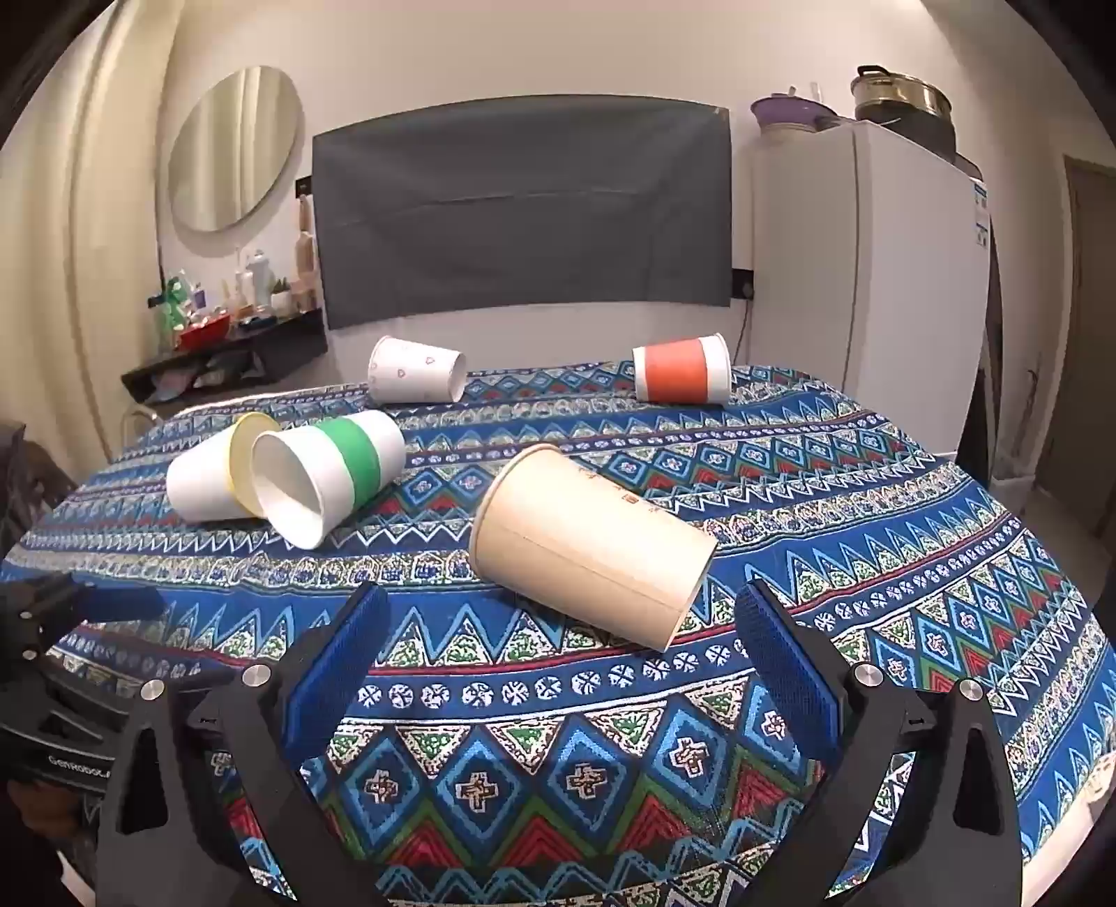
Let me check the distance from the plain tan paper cup at (593, 551) to the blue patterned tablecloth at (872, 502). Answer: 23.2 centimetres.
From this photo, how wide is the plain tan paper cup at (593, 551)? Answer: 5.5 centimetres.
Pick the nearer of the blue patterned tablecloth at (872, 502) and the plain tan paper cup at (593, 551). Answer: The plain tan paper cup.
